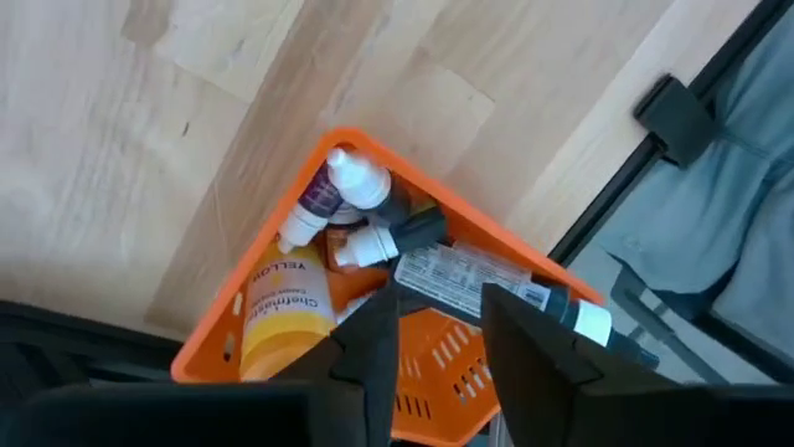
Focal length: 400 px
> Give me the range from the camera to the crate.
22.1 centimetres
> How far does the tiny bottle @ (376, 243) lie from the point of view of this shot?
15.6 centimetres
> Report the point-to-point distance between the printed label @ (444, 272) and the crate @ (444, 399).
9.2 centimetres
> width of the small bottle @ (365, 185)?
1.6 centimetres
> What is the Euclidean distance between the tiny bottle @ (376, 243) and the small bottle @ (365, 185)?
3.2 centimetres
